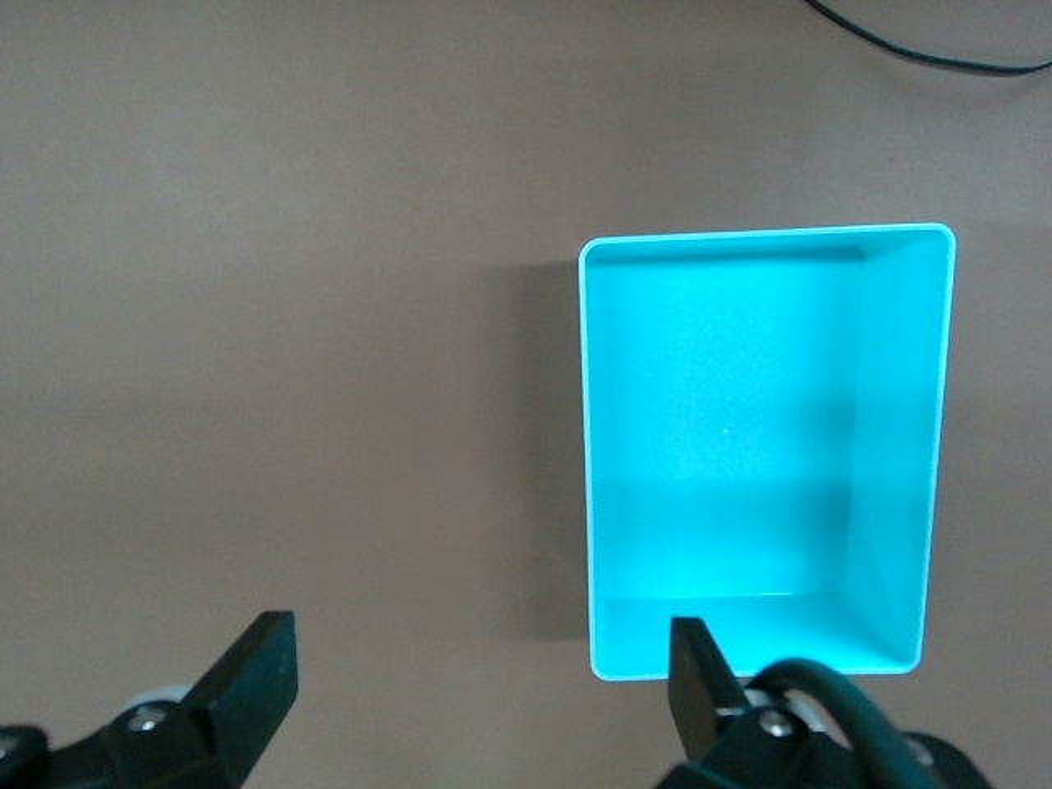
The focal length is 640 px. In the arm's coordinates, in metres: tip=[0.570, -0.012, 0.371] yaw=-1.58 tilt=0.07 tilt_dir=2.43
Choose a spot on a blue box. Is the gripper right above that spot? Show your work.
Blue box: at (765, 370)
Where the gripper would land: (532, 393)
Error right in the picture ≈ 0.190 m
Error up in the picture ≈ 0.018 m
Picture right, in the arm's axes = (cos(yaw), sin(yaw)) = (cos(-1.58), sin(-1.58)) = (-0.009, -1.000)
Picture up, in the arm's axes = (-sin(yaw), cos(yaw)) = (1.000, -0.009)
Move = error right × picture right + error up × picture up = 0.190 × (-0.009, -1.000) + 0.018 × (1.000, -0.009) = (0.016, -0.190) m
New position = tip + move = (0.570, -0.012) + (0.016, -0.190) = (0.586, -0.202) m
Length of the move = √(0.016² + (-0.190)²) = 0.191 m
Lined up (within 0.02 m)? 0.191 ≥ 0.02, so no
